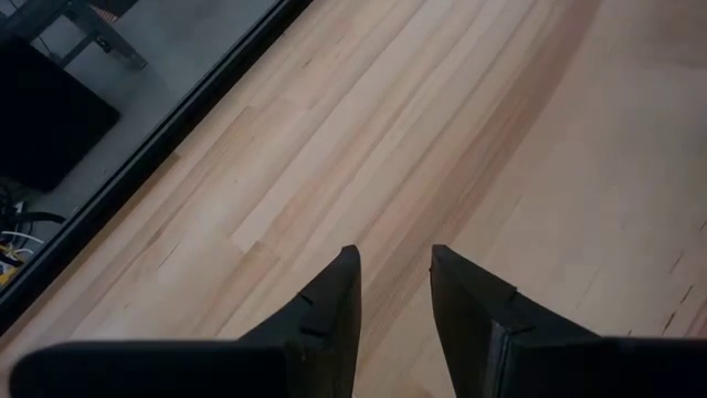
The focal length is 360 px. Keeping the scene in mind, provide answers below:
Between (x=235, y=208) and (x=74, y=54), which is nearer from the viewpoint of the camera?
(x=235, y=208)

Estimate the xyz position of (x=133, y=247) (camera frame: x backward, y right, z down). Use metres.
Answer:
(-0.301, -0.189, 0.038)

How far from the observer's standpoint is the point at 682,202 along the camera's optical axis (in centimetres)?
18.1

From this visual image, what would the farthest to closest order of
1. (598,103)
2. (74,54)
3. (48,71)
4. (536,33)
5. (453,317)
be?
(74,54) > (48,71) > (536,33) > (598,103) > (453,317)

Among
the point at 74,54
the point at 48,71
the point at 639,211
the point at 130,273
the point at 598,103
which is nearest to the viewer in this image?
the point at 639,211

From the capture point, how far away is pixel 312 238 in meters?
0.246

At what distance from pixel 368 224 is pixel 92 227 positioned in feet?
0.859

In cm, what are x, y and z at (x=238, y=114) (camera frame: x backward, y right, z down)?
(-33.9, -11.2, -8.3)

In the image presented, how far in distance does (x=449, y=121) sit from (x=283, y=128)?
14.0 cm

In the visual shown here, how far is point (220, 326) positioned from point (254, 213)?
0.273 feet

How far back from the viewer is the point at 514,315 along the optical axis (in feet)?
0.209

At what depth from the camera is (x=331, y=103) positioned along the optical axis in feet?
0.993

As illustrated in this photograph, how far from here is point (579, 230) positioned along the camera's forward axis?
191mm

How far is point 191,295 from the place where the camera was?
257 millimetres

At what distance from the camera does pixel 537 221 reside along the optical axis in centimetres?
20.1

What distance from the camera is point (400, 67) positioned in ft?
0.969

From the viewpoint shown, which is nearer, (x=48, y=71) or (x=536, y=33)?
(x=536, y=33)

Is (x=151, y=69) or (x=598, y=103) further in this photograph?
(x=151, y=69)

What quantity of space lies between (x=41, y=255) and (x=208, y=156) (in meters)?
0.169

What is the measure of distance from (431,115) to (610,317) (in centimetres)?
16.4

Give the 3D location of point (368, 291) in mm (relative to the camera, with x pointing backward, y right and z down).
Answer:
(-215, 8, 53)

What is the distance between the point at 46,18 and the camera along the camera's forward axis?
193.6 cm

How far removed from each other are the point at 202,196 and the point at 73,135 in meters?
2.147
